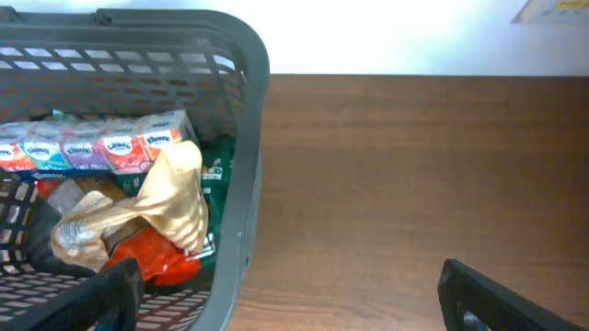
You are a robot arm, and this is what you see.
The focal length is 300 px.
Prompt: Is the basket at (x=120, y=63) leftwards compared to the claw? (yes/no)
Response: yes

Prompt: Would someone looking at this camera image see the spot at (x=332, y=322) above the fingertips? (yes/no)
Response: no

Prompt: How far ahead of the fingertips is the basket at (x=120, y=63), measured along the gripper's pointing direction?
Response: about 279 millimetres

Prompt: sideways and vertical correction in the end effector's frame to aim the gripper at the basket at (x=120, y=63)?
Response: 197 millimetres to the left / 36 millimetres up

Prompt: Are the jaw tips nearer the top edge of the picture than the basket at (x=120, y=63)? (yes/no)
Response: no

